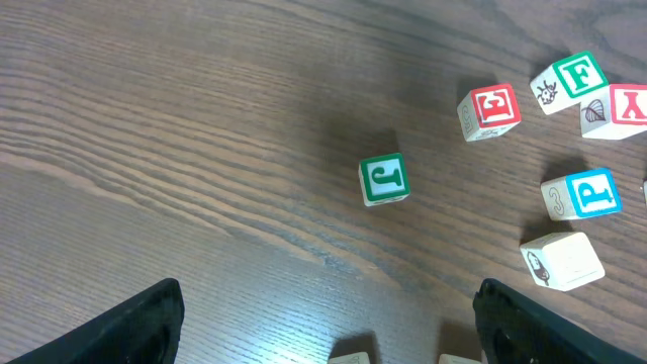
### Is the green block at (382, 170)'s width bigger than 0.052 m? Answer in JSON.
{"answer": false}

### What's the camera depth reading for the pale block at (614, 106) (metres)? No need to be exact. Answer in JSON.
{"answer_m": 0.23}

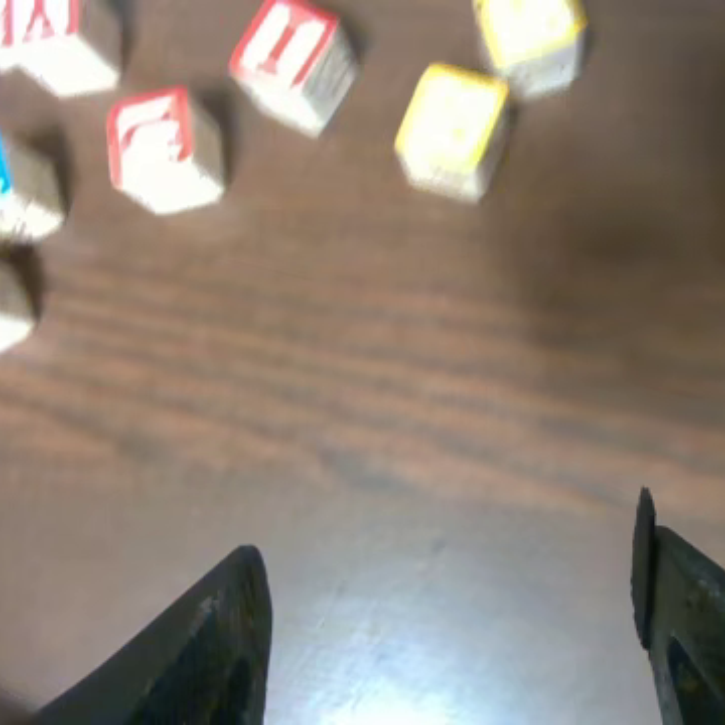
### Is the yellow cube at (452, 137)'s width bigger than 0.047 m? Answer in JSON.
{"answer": false}

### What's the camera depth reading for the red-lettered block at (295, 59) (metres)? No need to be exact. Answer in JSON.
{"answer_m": 0.23}

